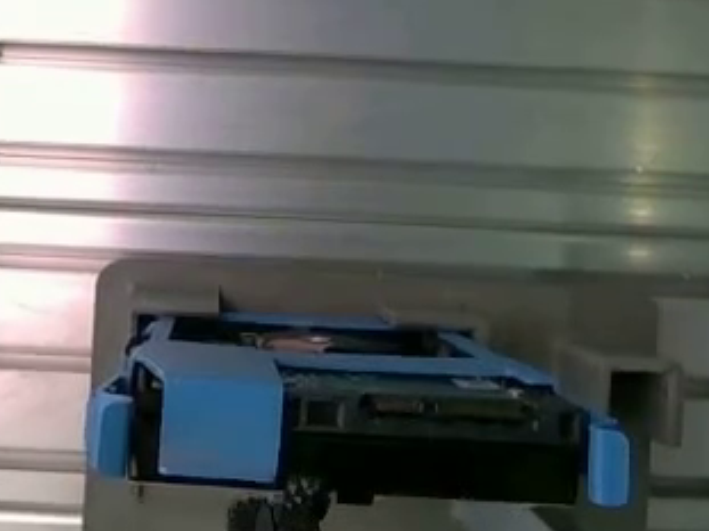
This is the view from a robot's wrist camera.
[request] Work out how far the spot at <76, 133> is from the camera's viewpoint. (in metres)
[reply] That's 0.339m.
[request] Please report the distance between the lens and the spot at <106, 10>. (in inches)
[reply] Estimated at 13.3in.
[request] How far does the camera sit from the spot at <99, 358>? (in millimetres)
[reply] Roughly 340mm.
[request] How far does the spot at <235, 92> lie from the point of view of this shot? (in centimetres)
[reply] It's 34.7cm away.
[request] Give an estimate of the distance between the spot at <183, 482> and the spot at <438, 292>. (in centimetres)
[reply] Just about 18.2cm.
